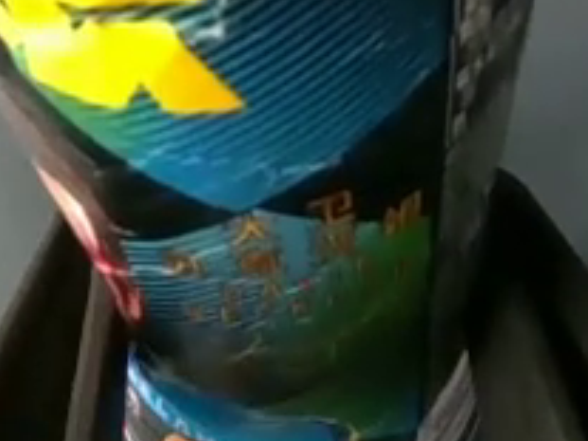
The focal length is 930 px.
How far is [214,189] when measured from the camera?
0.072 meters

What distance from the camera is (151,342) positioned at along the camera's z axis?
0.313ft

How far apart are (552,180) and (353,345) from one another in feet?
0.361

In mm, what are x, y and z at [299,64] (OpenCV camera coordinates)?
(0, -10, 62)

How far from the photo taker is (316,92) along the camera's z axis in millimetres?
65

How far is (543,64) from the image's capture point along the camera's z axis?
0.207 metres

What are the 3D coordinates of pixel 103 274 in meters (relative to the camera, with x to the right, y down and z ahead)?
(-0.019, 0.005, 0.091)

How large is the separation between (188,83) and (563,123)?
14.9 cm

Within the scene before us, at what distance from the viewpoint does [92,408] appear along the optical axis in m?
0.086

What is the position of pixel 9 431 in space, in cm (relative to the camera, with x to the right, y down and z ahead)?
(-2.7, 2.0, 8.7)

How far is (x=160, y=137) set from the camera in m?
0.067

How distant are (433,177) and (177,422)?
0.049 metres

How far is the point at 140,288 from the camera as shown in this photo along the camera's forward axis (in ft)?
0.284

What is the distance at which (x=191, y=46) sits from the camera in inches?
2.37

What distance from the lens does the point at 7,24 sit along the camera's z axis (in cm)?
6.2
